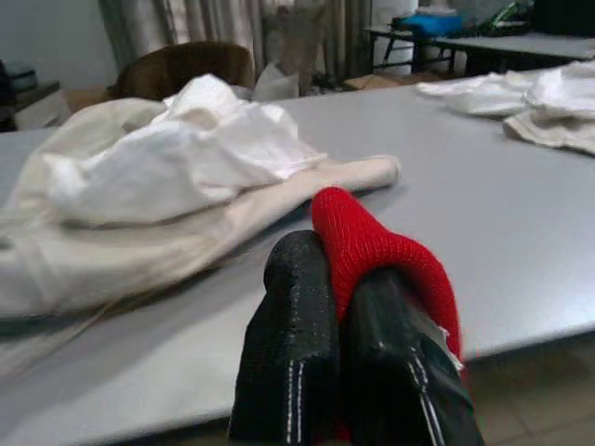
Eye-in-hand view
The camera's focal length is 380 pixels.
**Question:** Depth to pixel (542, 179), please.
A) 390 mm
B) 605 mm
**Answer:** A)

**Question:** Depth to pixel (491, 299), please.
A) 512 mm
B) 242 mm
**Answer:** B)

**Question:** Depth to pixel (496, 117), please.
A) 267 mm
B) 572 mm
**Answer:** B)

**Question:** Depth to pixel (119, 430), please.
A) 182 mm
B) 395 mm
C) 84 mm
**Answer:** A)

**Question:** Depth to pixel (185, 195), please.
A) 92 mm
B) 170 mm
C) 583 mm
D) 315 mm
**Answer:** D)

**Question:** Depth to pixel (390, 280), please.
A) 16 mm
B) 8 mm
C) 67 mm
D) 32 mm
**Answer:** C)

